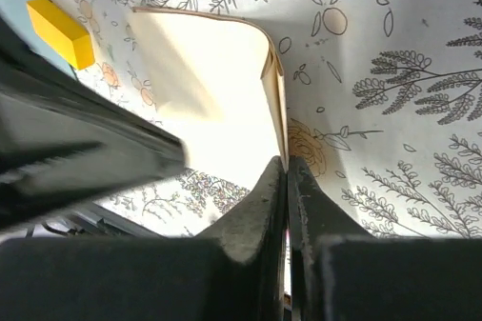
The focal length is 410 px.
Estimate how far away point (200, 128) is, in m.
0.219
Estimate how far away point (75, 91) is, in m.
0.168
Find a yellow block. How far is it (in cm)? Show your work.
Location: (58, 29)
Endpoints: (28, 2), (94, 61)
Size in the image = √((94 - 28)² + (61 - 2)²) = 89 px
Real size ≈ 5.6 cm
Depth = focal length · real size / size in the image = 410 · 5.6 / 89 = 25.8 cm
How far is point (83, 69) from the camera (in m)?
0.287
